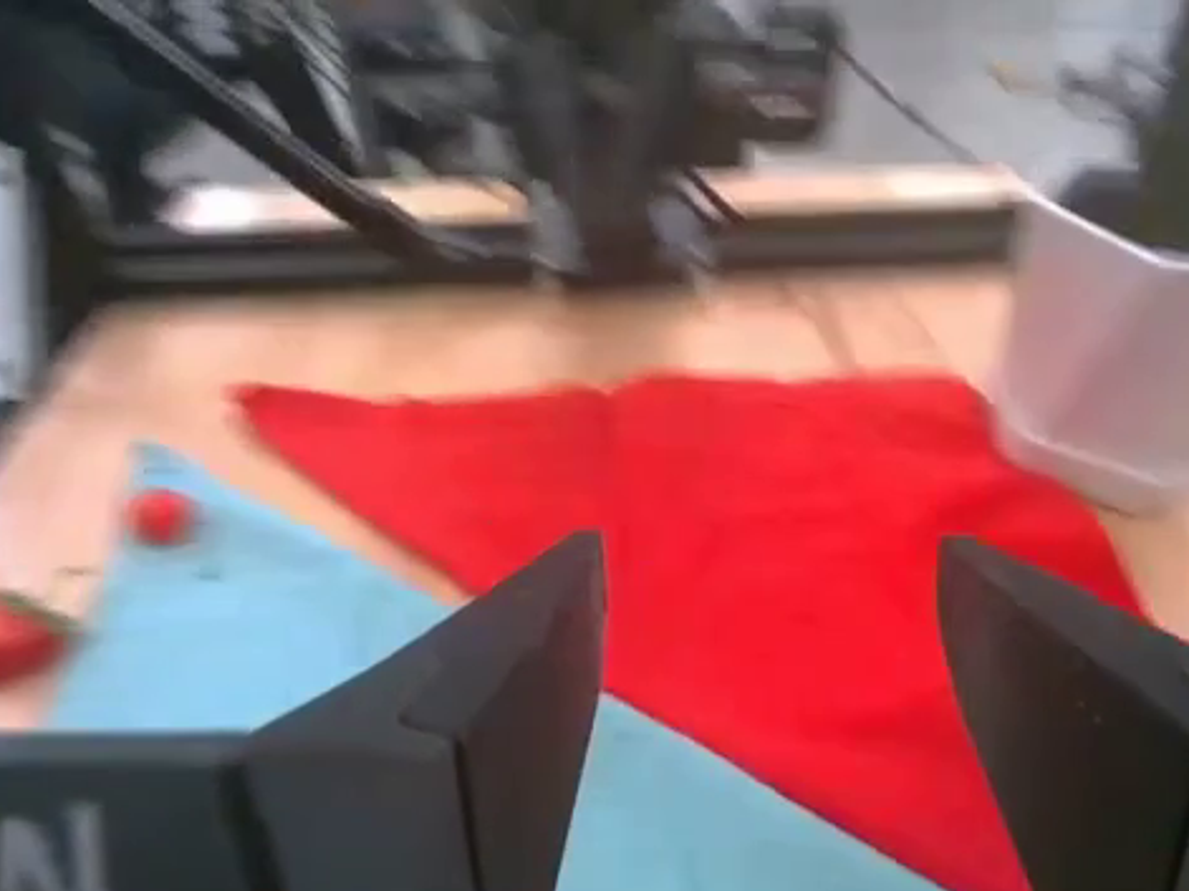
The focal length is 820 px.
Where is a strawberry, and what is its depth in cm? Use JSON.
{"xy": [18, 634], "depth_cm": 31.5}
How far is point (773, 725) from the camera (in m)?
0.316
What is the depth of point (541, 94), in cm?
31.9
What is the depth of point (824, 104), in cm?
33.2
